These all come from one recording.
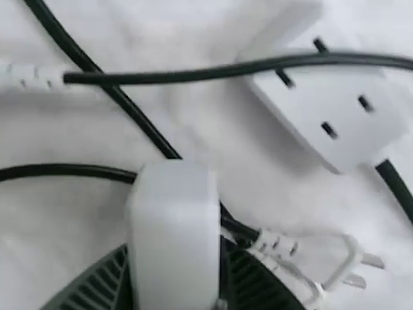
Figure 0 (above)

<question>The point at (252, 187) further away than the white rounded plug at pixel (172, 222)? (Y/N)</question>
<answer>Y</answer>
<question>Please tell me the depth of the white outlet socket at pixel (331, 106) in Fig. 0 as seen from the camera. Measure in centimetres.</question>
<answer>12.4</answer>
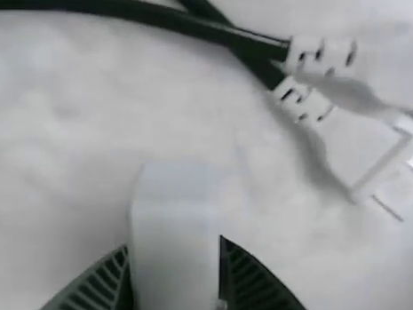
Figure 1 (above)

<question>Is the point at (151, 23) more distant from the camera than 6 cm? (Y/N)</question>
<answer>Y</answer>
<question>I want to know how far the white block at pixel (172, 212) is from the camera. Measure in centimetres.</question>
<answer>9.6</answer>
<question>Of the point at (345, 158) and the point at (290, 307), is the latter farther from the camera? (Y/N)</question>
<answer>N</answer>
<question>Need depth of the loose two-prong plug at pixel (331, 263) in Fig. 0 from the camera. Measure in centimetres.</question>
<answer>16.4</answer>
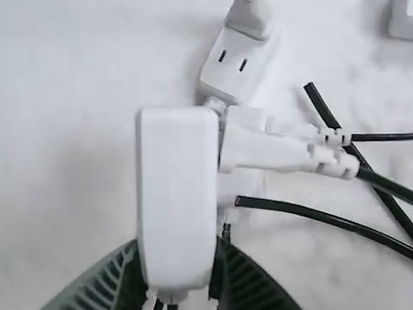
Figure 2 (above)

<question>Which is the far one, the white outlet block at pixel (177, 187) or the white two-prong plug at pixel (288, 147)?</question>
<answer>white two-prong plug</answer>
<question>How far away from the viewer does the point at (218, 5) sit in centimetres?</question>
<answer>21.4</answer>
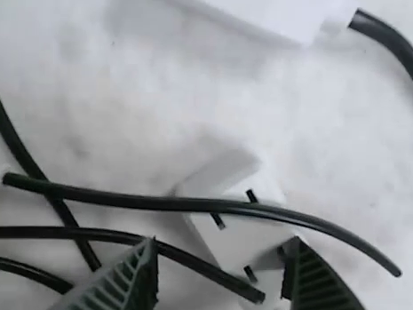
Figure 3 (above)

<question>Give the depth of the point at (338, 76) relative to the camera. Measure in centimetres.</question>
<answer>12.9</answer>
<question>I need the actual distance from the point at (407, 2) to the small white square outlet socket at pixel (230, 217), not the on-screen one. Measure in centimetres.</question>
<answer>8.2</answer>
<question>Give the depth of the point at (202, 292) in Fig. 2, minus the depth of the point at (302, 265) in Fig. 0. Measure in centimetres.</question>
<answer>3.0</answer>
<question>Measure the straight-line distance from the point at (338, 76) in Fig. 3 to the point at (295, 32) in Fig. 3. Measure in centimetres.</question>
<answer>2.6</answer>
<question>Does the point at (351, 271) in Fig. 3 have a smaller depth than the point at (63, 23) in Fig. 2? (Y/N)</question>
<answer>Y</answer>
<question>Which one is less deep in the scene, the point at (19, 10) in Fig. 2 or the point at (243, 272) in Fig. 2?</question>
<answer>point at (243, 272) in Fig. 2</answer>
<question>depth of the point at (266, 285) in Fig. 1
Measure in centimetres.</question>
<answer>10.2</answer>
